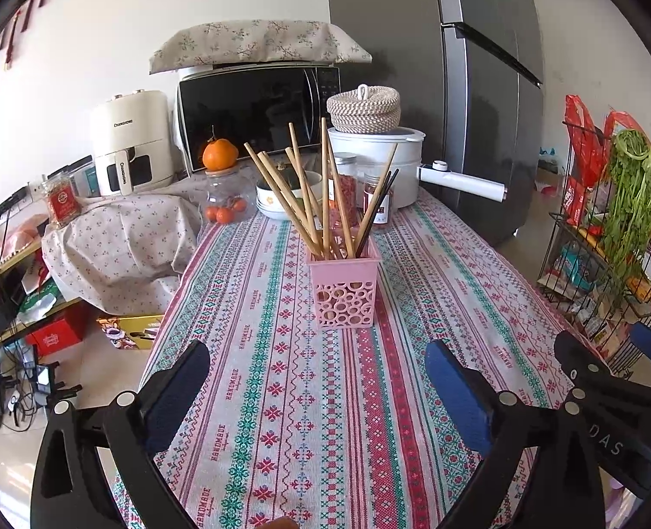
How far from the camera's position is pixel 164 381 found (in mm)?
71

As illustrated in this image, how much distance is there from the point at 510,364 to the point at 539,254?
1164 millimetres

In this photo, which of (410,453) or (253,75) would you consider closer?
(410,453)

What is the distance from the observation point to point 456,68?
0.486m

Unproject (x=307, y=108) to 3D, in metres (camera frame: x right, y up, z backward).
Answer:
(-0.049, 0.438, -0.654)

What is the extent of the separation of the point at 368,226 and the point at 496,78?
74.9cm

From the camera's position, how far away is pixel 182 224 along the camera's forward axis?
621 mm

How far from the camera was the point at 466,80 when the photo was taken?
1.587 ft

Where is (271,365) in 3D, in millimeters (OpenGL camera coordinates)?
(-59, -113, -277)

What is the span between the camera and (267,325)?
33.1cm

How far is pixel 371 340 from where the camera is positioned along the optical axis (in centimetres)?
30.3

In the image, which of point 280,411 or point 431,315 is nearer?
point 280,411

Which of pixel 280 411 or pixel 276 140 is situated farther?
pixel 276 140

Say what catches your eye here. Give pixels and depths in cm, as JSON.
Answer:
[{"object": "pink perforated utensil holder", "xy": [345, 290], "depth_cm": 28.7}, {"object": "microwave", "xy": [254, 114], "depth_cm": 59.5}, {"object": "white pot", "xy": [406, 154], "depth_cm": 51.4}, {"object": "air fryer", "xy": [131, 139], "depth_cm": 49.1}, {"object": "patterned tablecloth", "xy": [276, 377], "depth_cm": 26.5}]

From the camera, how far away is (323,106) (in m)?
0.666

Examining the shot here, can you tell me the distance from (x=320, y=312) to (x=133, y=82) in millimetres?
1009

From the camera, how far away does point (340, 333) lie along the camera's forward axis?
1.028 ft
